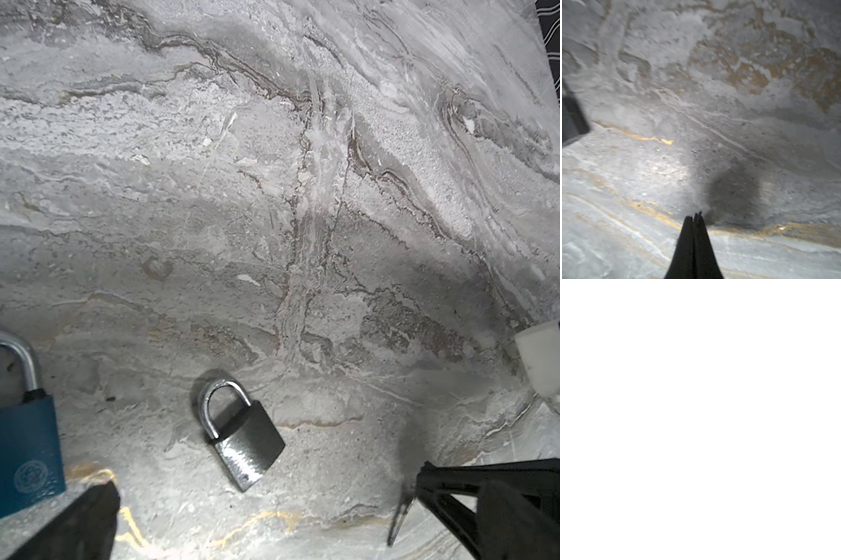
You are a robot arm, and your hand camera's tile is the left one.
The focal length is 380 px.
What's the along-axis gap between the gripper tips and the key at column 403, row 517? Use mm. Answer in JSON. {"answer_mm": 102}
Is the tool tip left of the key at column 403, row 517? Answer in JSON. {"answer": true}
